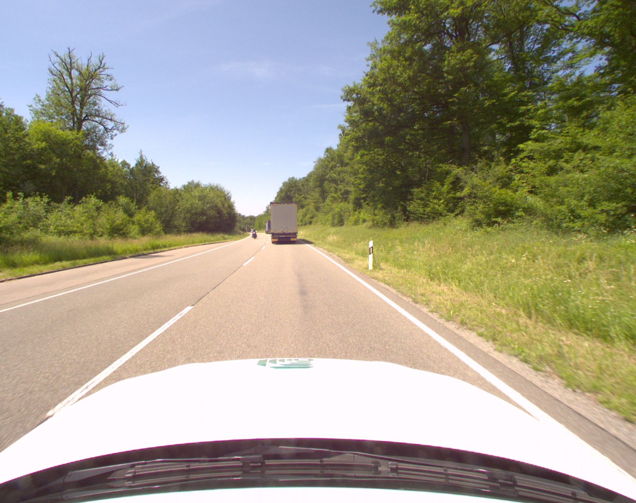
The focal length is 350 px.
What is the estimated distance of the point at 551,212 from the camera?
12443mm

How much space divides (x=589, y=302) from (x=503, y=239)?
7.82 m

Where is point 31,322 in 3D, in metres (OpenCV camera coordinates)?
(-4.96, 1.21, 5.57)

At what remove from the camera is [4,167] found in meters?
30.9

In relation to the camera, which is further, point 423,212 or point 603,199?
point 423,212

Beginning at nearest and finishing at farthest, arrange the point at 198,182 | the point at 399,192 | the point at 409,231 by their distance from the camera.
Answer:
the point at 409,231, the point at 399,192, the point at 198,182

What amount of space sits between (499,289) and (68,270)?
48.6 feet

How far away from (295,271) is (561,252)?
7630 mm

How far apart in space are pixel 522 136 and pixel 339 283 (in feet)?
79.3

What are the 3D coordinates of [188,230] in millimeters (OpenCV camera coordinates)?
(-20353, -3188, 52009)

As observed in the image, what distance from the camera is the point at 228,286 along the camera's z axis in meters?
9.12

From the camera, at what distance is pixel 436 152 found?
2982 cm

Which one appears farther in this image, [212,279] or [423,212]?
[423,212]

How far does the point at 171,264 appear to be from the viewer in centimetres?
1522

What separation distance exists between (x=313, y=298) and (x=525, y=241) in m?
8.79

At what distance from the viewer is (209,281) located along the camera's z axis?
33.5ft

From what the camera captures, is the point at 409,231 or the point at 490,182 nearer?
the point at 490,182

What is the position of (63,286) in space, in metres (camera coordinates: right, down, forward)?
(-7.40, 1.00, 9.41)

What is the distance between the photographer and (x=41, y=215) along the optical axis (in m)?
26.9

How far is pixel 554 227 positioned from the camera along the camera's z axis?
12897 millimetres

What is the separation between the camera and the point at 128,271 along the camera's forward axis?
41.9 feet

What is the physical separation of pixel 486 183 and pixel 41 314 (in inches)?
739

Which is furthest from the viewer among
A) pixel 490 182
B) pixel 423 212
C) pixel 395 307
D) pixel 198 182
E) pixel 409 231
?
pixel 198 182
